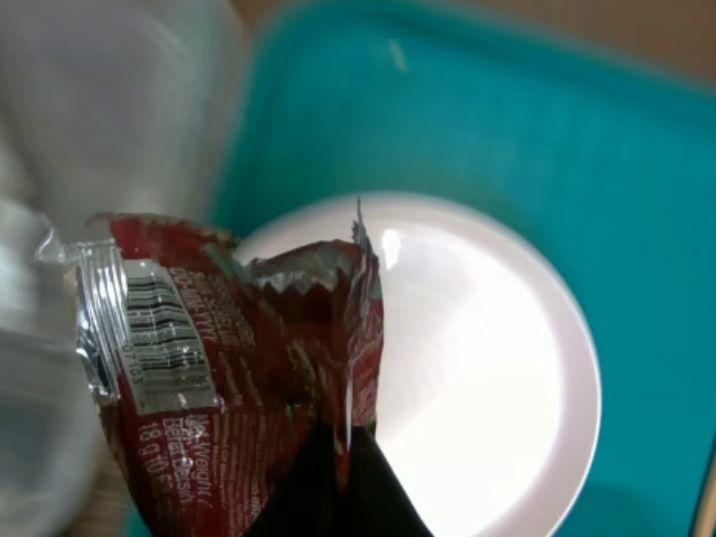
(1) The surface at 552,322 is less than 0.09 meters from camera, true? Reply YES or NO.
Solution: NO.
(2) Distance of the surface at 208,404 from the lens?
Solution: 0.10 meters.
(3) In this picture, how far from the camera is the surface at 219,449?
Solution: 0.10 meters.
